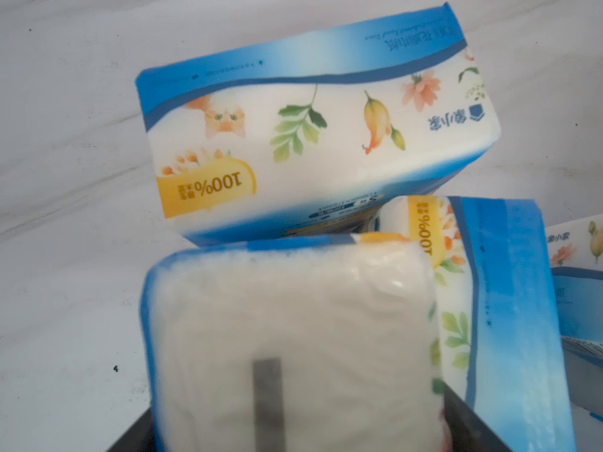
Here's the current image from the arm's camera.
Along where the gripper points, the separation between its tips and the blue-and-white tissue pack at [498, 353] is 1.5 cm.
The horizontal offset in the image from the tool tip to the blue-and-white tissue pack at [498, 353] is 6.6 cm right.
